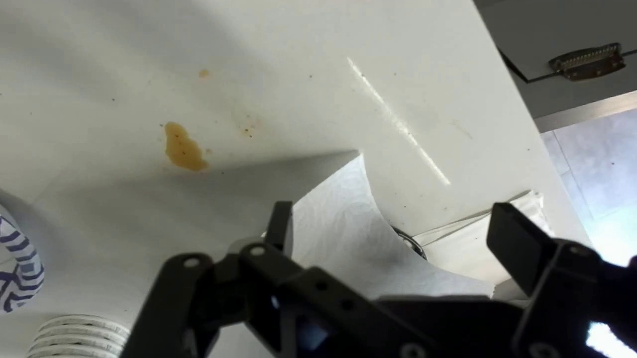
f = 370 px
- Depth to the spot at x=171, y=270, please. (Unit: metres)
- 0.103 m
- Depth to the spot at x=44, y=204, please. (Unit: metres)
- 0.258 m
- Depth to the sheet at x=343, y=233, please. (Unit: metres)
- 0.284 m
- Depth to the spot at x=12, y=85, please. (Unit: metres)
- 0.199 m
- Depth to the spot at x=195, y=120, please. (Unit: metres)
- 0.227 m
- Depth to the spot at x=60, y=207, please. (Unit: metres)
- 0.261 m
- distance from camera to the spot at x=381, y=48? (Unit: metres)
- 0.209 m
